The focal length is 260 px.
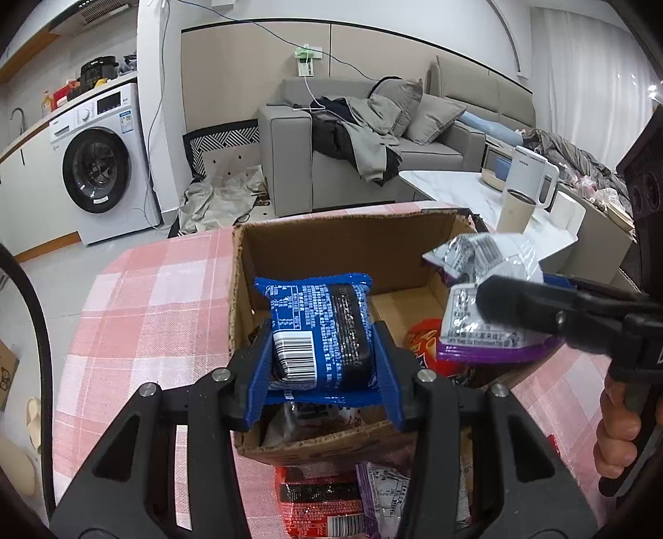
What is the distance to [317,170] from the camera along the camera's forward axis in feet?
4.143

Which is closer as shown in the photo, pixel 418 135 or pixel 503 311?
pixel 503 311

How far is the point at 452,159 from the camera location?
154.8 cm

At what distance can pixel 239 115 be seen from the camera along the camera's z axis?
1.671 meters

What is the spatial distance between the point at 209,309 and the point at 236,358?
256mm

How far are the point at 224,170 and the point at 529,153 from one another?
221.2 cm

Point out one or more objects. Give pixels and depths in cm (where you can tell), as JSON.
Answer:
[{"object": "open cardboard box", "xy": [348, 244], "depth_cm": 25.3}, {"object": "blue snack packet", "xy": [319, 332], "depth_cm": 11.9}, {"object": "red packet", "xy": [423, 339]}, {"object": "cup", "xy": [514, 211], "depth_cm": 57.9}, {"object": "pink checked tablecloth", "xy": [144, 310], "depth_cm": 29.8}, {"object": "bag", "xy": [464, 322], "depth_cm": 10.5}]

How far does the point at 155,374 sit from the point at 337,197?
126.0 centimetres

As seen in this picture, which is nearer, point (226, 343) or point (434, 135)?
point (226, 343)

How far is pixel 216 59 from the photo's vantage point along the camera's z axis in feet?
4.362

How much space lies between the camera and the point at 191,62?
1.275 m

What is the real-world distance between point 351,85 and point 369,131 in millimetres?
628

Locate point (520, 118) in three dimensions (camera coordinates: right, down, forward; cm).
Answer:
(249.8, -183.6, 215.4)

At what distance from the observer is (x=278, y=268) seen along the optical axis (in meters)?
0.250

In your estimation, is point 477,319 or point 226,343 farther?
point 226,343

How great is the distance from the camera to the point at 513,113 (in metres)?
2.096

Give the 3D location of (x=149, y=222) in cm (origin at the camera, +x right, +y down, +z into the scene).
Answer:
(-128.4, -28.9, 151.7)

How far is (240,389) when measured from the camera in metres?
0.071
